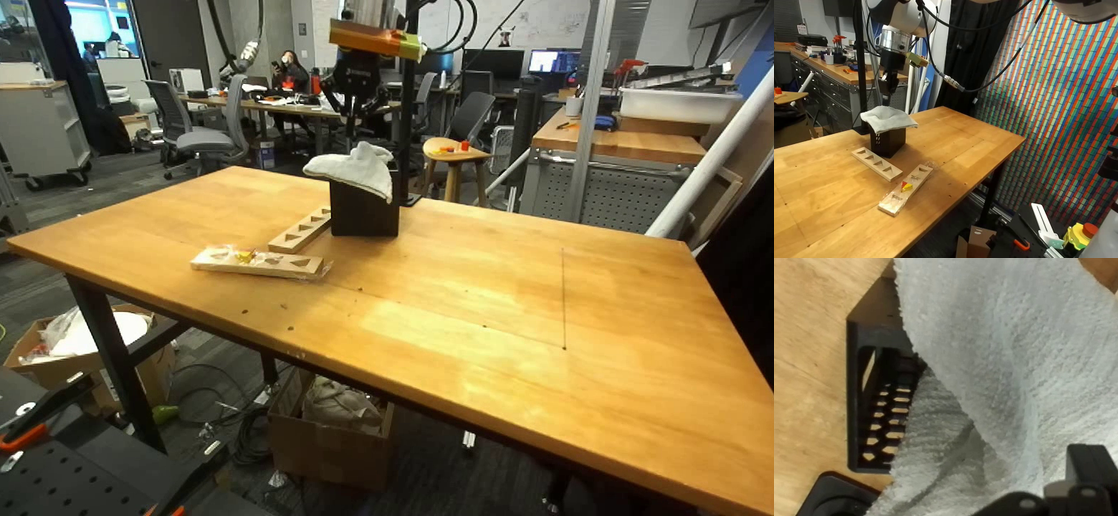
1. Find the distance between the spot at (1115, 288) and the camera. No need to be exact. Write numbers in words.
Thirty-two centimetres.
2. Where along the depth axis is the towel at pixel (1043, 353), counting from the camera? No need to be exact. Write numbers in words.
Nineteen centimetres.
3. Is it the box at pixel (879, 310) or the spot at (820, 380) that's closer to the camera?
The box at pixel (879, 310).
